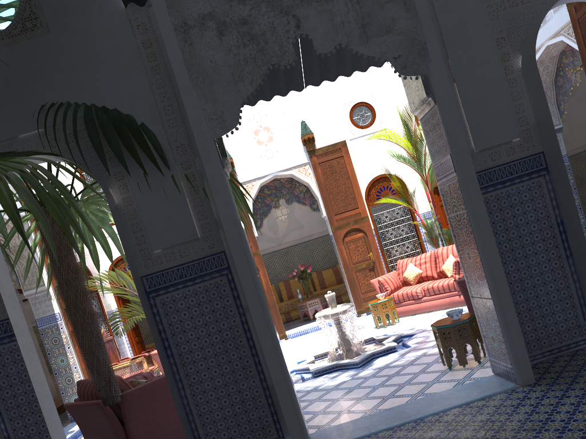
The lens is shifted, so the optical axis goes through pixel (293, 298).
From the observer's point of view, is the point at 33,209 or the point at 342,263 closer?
the point at 33,209

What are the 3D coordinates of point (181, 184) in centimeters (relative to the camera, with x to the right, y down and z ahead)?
(-59, -61, 266)

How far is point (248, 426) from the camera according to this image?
9.01 feet

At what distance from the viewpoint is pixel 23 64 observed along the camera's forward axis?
102 inches

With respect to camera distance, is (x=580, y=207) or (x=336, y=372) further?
(x=580, y=207)

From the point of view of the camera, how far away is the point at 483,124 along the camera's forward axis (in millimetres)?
2712

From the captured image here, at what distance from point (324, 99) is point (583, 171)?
4.76 meters

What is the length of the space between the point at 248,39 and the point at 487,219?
1.44m

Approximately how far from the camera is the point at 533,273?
2.77 metres

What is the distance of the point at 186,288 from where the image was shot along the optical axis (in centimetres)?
270

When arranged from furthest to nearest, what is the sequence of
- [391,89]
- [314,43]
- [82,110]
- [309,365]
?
[391,89]
[309,365]
[82,110]
[314,43]

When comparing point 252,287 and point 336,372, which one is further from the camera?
point 336,372

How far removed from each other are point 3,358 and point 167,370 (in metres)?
0.88

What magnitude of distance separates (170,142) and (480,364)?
2.40m

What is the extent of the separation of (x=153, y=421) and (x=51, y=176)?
1.76m

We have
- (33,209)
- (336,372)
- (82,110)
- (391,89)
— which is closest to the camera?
(33,209)

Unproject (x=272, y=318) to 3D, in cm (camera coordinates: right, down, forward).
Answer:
(-11, 10, 255)

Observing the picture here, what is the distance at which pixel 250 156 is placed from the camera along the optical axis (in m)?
7.23

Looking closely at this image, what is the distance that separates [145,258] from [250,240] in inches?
180

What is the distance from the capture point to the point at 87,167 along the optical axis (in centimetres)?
253

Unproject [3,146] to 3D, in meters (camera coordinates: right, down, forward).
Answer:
(-1.51, -0.80, 2.62)

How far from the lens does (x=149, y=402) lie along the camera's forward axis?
11.2 ft

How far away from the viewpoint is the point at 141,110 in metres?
2.64
